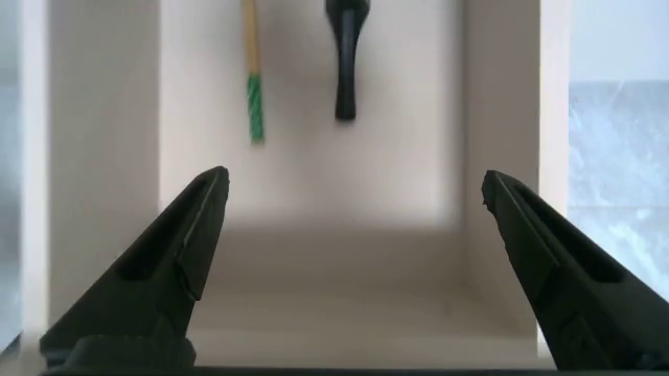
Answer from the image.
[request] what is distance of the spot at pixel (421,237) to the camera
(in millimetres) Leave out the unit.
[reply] 364
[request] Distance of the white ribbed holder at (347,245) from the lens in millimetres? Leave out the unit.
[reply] no white ribbed holder in view
